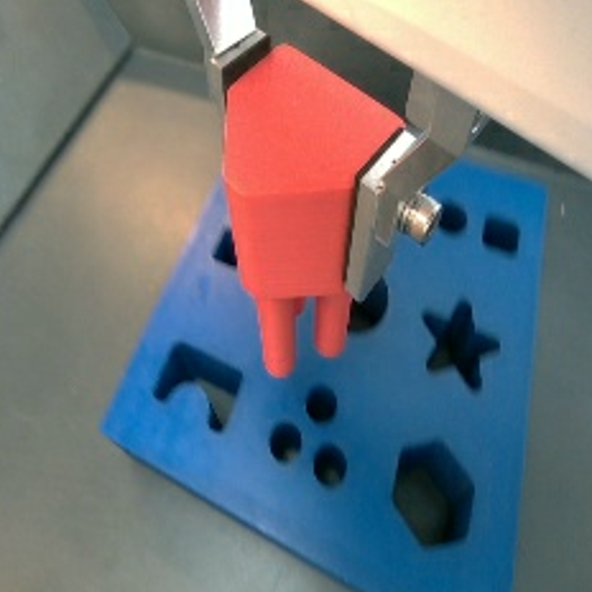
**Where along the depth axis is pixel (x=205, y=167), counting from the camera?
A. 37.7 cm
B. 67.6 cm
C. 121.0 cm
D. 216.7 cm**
A.

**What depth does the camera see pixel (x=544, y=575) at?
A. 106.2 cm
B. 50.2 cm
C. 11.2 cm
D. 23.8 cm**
D.

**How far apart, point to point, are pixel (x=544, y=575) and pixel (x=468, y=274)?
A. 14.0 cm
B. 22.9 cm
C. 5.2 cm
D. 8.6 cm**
A.

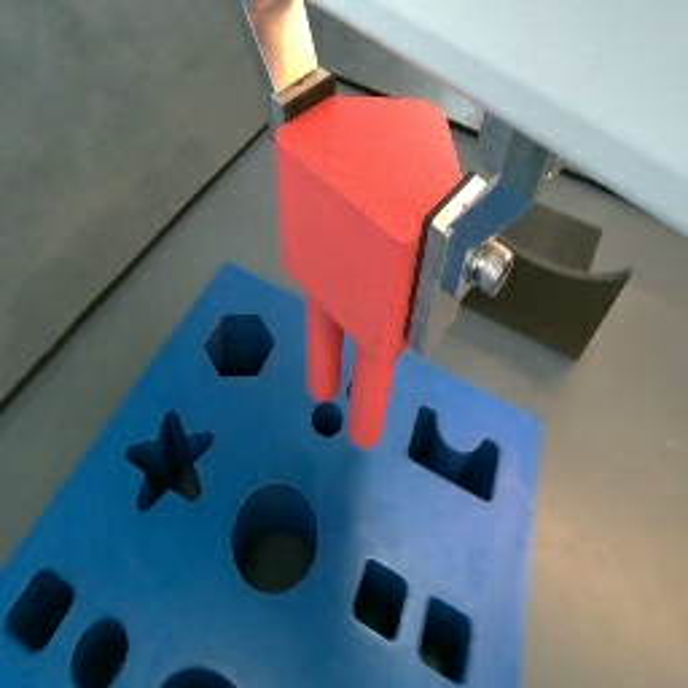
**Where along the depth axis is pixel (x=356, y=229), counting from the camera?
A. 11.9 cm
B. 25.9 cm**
A.

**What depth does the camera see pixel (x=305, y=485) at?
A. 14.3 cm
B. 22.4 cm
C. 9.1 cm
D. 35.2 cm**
B.

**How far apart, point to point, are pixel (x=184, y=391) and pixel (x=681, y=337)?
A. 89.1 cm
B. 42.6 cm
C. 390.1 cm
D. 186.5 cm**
B.

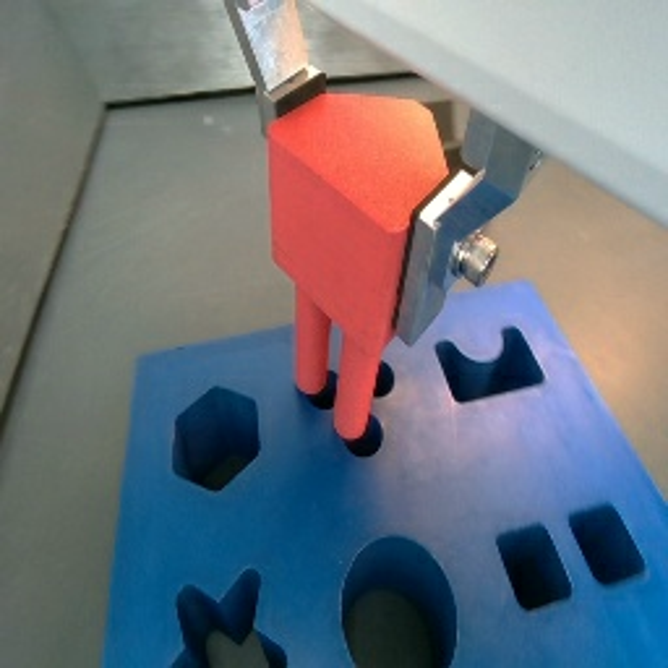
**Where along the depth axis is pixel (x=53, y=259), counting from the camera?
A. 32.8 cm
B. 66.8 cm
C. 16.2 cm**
A.

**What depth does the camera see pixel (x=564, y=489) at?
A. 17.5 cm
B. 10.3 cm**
A.

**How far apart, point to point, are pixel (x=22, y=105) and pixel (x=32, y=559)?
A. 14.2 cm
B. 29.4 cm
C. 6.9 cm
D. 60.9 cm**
B.

